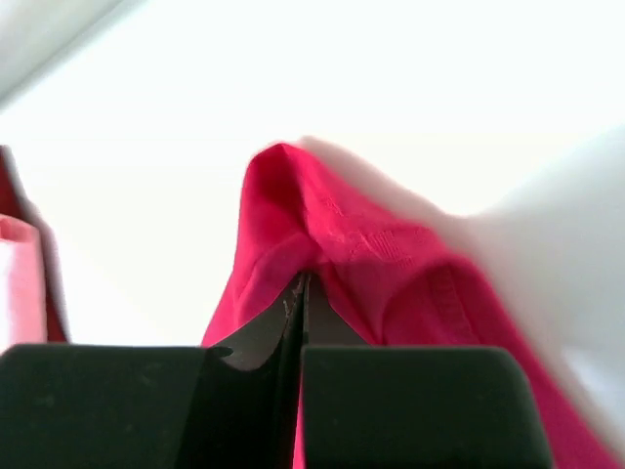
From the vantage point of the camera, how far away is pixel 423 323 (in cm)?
12.2

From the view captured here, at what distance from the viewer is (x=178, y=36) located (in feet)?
0.60

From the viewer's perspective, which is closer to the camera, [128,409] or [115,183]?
[128,409]

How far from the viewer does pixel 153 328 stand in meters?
0.28

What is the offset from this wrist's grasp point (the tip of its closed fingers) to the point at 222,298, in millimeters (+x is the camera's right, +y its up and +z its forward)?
(-45, -15, 48)

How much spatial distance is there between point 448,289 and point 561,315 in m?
0.03

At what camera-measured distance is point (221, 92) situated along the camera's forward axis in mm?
176

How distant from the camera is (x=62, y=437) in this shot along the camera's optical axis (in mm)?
29

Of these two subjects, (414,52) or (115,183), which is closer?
(414,52)

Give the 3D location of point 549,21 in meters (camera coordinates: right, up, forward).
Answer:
(0.058, 0.054, 0.097)

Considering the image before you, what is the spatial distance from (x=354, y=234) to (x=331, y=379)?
0.09 m

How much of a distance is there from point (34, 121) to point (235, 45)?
26.0 cm

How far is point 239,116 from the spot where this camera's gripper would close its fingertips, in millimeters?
81

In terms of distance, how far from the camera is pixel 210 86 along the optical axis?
0.589 feet

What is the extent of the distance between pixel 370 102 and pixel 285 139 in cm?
4.3

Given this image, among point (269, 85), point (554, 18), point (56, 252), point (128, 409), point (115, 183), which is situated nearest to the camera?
point (128, 409)

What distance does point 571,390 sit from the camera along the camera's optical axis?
0.12m

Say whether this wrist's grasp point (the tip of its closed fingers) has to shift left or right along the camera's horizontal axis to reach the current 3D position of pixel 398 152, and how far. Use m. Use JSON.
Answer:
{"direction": "right", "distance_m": 0.032}

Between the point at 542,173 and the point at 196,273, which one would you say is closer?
the point at 542,173

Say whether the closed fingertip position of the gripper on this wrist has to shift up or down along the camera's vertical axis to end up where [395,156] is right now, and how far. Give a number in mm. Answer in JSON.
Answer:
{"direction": "up", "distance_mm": 45}

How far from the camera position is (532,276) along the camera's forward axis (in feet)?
0.38

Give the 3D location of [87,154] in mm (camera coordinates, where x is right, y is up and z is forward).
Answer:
(-170, 56, 276)

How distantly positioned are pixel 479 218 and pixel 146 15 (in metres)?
0.19

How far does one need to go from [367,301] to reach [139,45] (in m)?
0.18

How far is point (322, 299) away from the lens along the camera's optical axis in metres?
0.11

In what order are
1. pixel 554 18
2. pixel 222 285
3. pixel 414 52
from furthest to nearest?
pixel 222 285
pixel 414 52
pixel 554 18

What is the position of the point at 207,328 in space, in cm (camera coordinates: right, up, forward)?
(-6.6, -5.6, 22.2)
